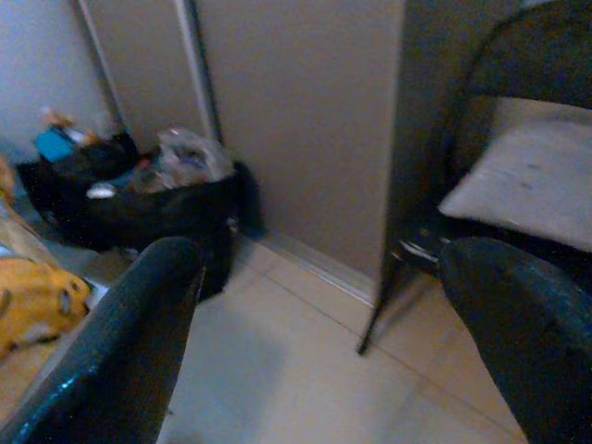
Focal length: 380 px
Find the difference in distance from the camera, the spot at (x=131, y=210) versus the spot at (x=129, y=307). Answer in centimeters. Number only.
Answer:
91.1
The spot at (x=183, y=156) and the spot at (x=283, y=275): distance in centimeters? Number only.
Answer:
44.7
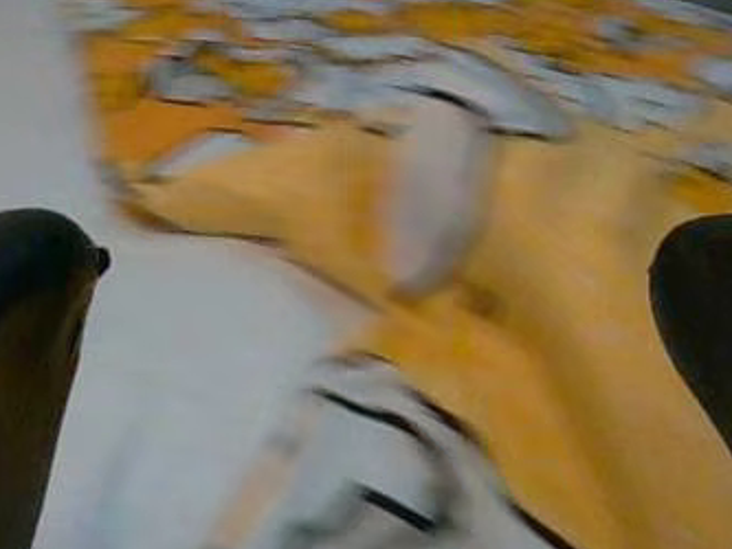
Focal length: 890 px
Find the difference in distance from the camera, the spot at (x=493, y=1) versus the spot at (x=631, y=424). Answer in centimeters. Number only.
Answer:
70.2
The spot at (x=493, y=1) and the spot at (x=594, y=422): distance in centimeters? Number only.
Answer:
79.6
